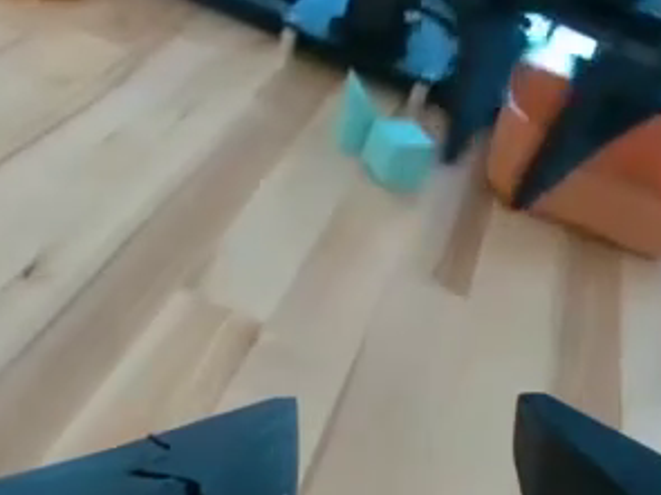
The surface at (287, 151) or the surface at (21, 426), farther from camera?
The surface at (287, 151)
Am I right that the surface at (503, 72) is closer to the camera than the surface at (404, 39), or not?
Yes
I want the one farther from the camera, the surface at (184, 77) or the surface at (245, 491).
The surface at (184, 77)
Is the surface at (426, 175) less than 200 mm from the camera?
No
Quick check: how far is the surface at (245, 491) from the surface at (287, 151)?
391 mm
